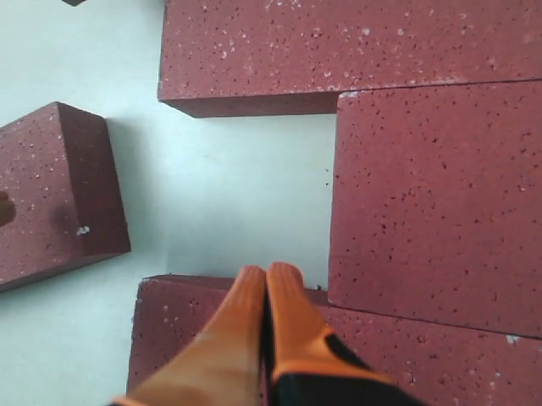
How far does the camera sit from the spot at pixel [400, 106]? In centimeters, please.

22.2

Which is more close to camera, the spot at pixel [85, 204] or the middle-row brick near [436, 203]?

middle-row brick near [436, 203]

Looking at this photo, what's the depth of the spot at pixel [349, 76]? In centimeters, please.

24.0

